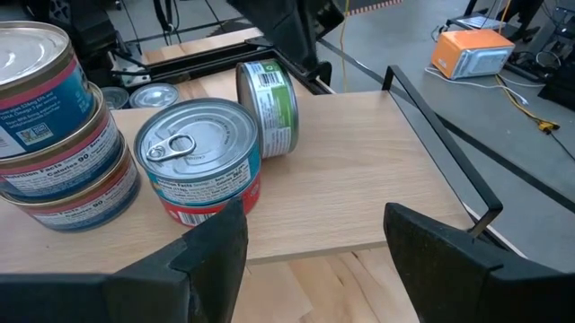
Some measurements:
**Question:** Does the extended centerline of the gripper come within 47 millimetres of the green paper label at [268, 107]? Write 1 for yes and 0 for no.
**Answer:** 1

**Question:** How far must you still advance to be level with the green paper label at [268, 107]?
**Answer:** 131 millimetres

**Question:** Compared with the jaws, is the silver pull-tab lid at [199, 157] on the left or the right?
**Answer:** left

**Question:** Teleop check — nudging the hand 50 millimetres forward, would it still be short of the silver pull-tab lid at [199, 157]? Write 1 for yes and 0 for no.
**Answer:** 1

